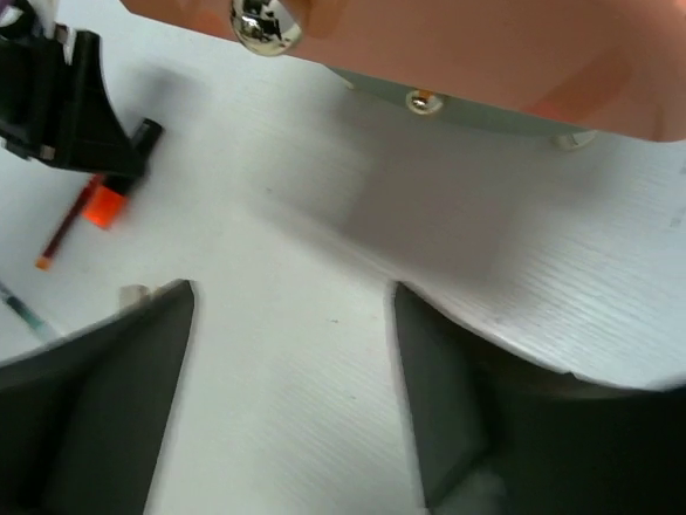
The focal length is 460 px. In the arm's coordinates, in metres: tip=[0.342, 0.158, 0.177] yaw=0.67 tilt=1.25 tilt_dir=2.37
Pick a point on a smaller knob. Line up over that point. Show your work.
Smaller knob: pixel (422, 101)
Where the gripper would land: (389, 347)
Gap right in the picture: about 0.038 m
Gap up in the picture: about 0.129 m
Picture right, in the arm's axes = (cos(yaw), sin(yaw)) = (cos(0.67), sin(0.67)) = (0.784, 0.621)
Picture up, in the arm's axes = (-sin(yaw), cos(yaw)) = (-0.621, 0.784)
Move = gap right * picture right + gap up * picture up = 0.038 * (0.784, 0.621) + 0.129 * (-0.621, 0.784) = (-0.050, 0.125) m
Goal = tip + move = (0.342, 0.158) + (-0.050, 0.125) = (0.292, 0.283) m
Length of the move = sqrt((-0.050)^2 + 0.125^2) = 0.135 m
Lined up before moving (within 0.02 m)? 0.135 >= 0.02, so no
